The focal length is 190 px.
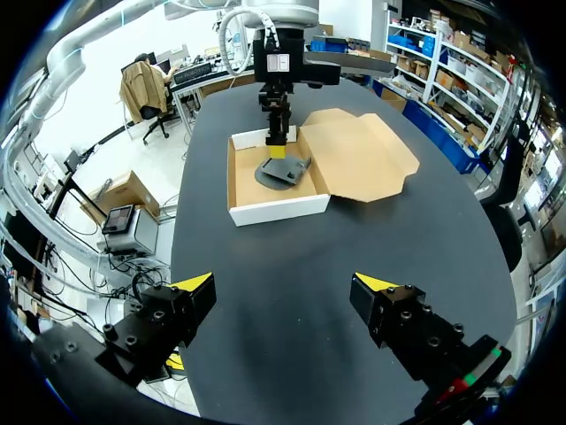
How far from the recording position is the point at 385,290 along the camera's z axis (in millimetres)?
76

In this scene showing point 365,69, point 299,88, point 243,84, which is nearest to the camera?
point 299,88

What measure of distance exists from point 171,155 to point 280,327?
2061 mm

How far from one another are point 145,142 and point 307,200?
270.8cm

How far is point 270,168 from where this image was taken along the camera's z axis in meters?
0.33

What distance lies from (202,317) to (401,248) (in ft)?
0.91

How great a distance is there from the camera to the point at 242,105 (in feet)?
1.73

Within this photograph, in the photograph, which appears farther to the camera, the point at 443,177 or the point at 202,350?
the point at 443,177

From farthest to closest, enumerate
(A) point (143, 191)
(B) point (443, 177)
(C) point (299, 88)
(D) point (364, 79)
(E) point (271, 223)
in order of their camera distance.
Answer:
(D) point (364, 79), (A) point (143, 191), (C) point (299, 88), (B) point (443, 177), (E) point (271, 223)

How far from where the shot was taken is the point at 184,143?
1760mm

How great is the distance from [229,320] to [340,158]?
29.4cm

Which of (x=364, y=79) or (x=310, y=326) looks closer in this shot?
(x=310, y=326)

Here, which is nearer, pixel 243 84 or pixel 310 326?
pixel 310 326

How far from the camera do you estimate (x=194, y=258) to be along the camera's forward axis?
0.25 metres

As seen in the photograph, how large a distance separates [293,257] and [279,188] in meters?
0.12

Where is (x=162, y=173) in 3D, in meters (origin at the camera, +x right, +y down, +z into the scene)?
(-1.202, -0.381, 1.513)

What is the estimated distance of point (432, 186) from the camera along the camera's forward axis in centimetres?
31.2

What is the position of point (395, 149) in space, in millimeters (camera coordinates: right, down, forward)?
(203, -116, 283)

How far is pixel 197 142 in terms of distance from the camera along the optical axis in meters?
0.42

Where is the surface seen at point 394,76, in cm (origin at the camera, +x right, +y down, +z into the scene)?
(196.6, -243.7, 222.0)

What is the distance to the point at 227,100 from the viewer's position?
0.58 metres

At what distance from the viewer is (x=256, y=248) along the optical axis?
0.26 m
